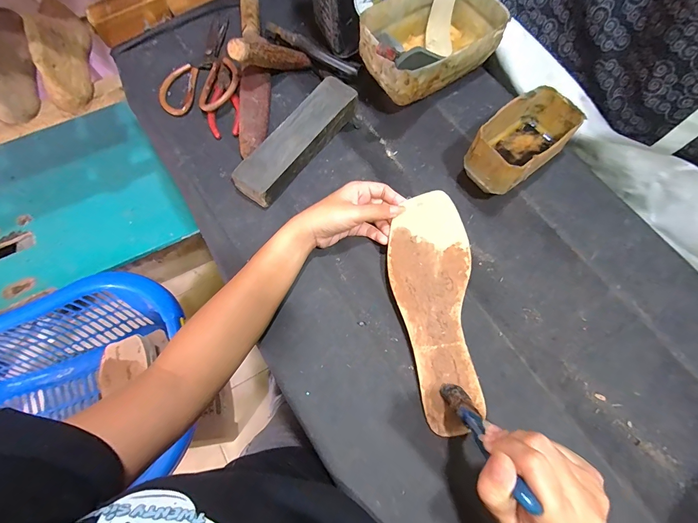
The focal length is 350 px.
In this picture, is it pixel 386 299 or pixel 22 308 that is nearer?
pixel 386 299

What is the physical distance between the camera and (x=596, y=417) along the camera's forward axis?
374mm

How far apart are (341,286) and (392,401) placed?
135mm

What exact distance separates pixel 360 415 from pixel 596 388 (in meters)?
0.269

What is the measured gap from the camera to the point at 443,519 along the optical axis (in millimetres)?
321

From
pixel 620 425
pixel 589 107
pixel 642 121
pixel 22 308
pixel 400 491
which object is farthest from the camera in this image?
pixel 22 308

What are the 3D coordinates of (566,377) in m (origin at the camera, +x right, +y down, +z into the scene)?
(0.246, 0.130, 0.389)

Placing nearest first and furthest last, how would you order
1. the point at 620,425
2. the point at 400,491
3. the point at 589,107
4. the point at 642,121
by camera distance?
1. the point at 400,491
2. the point at 620,425
3. the point at 642,121
4. the point at 589,107

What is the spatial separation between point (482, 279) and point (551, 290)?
81 mm

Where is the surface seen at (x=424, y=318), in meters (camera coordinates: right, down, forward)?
(0.080, 0.060, 0.364)

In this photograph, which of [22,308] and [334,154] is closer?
[334,154]

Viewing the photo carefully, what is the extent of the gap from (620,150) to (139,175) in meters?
0.909

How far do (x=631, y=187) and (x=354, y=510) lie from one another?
64.6cm

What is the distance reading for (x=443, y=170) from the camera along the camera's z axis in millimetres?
486

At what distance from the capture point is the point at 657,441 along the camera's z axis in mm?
371

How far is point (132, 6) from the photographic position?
542 mm

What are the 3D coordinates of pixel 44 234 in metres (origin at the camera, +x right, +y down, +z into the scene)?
(-0.633, -0.055, 0.717)

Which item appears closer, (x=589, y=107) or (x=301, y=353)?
(x=301, y=353)

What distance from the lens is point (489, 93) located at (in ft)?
1.589

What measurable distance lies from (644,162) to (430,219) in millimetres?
414

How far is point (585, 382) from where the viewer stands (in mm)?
391

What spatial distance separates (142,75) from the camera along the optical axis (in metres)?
0.512

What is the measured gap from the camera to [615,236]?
1.365ft
